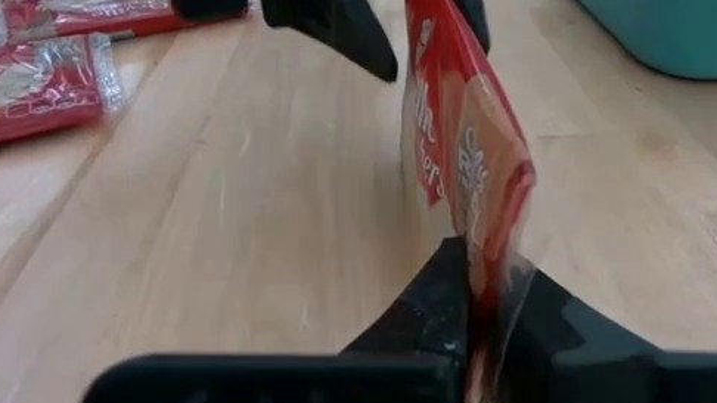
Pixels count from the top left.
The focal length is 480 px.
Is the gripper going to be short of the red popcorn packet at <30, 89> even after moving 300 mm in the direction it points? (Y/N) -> N
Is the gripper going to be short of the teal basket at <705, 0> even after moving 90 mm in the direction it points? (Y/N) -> Y
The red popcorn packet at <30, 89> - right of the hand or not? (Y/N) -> N
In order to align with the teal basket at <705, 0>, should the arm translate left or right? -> right
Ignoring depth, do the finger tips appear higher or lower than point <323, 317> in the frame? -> higher
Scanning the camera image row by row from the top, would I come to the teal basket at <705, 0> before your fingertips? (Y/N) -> Y
